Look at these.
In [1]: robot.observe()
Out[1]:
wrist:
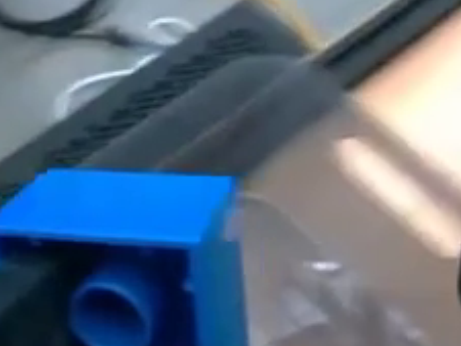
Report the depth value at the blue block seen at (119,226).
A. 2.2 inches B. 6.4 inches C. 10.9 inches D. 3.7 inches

D

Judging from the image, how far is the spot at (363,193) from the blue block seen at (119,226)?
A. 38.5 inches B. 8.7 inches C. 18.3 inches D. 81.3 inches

B

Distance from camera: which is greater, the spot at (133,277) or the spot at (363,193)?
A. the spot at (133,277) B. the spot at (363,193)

B

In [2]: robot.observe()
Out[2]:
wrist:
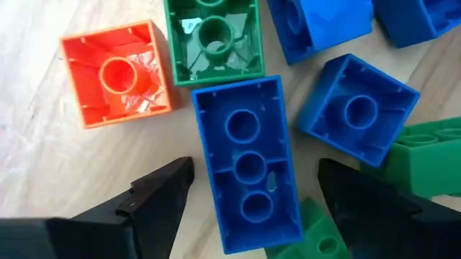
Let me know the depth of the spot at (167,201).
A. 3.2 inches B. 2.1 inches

A

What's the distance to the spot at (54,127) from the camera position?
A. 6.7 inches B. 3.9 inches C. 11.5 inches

B

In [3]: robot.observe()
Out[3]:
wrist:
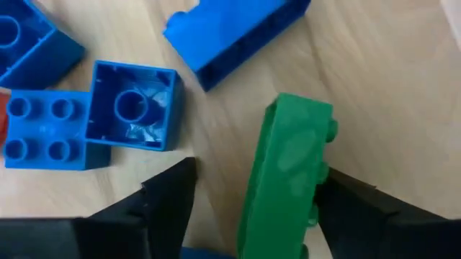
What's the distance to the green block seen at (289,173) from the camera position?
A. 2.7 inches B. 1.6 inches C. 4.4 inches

A

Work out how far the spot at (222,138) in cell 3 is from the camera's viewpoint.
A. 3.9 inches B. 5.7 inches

A

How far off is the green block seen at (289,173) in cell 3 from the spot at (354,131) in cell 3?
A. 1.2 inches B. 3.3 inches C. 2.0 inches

C

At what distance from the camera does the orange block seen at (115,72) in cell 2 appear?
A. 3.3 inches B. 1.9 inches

A

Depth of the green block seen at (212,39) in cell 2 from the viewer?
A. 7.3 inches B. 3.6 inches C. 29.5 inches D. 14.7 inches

B

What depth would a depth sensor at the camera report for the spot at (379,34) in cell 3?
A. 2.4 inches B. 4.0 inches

B

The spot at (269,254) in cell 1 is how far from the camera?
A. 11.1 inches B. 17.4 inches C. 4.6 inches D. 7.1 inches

A

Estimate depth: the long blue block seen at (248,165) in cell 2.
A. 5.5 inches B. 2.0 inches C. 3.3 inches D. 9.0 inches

C

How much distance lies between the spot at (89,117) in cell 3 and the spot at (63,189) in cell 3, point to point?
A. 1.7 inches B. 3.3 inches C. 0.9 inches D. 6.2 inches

A

